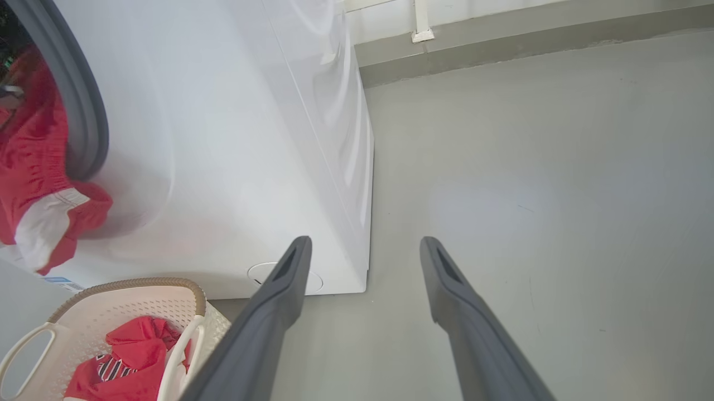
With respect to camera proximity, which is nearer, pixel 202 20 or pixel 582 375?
pixel 202 20

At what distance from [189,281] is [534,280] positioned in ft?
1.48

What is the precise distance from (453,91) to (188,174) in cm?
67.3

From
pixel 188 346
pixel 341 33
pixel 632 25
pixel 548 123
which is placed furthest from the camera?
pixel 632 25

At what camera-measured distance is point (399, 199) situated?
521mm

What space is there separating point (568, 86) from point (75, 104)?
33.05 inches

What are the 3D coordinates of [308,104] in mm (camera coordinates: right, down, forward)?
(-41, -81, 232)

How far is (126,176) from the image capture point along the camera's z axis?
25.4 cm

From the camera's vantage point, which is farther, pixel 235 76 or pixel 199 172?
pixel 199 172

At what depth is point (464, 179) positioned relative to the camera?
0.52m

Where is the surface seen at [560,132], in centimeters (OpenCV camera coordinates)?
(40.1, -13.3, 53.1)

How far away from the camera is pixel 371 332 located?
368mm

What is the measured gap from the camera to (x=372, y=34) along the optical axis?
2.706ft

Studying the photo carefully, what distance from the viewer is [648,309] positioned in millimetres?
305

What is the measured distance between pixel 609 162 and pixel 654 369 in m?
0.33

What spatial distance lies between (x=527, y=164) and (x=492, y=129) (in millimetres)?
120

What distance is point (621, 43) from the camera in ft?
2.22

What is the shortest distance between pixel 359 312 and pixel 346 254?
126mm

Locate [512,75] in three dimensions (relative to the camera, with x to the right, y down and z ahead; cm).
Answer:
(39.8, -31.9, 69.3)

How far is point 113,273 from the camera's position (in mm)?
385

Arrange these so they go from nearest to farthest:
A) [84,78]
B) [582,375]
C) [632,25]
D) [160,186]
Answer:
1. [84,78]
2. [160,186]
3. [582,375]
4. [632,25]

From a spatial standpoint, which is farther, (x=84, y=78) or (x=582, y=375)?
(x=582, y=375)

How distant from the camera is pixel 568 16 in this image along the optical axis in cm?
70.2
